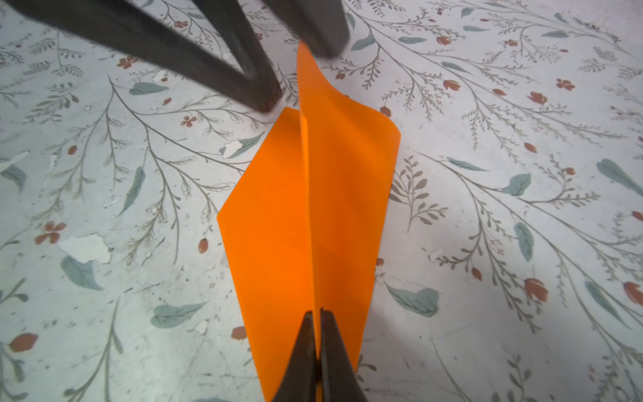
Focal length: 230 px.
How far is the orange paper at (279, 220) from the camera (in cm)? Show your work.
Physical size ≈ 9.7 cm
Opposite edges: (221, 210), (379, 239)
Size in pixels = sqrt((379 - 221)^2 + (239 - 210)^2) = 161 px
Depth = focal length * physical size / size in pixels = 230 * 9.7 / 161 = 13.9 cm
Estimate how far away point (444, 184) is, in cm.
15.3
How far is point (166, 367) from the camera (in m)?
0.10
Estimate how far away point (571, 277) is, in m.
0.12
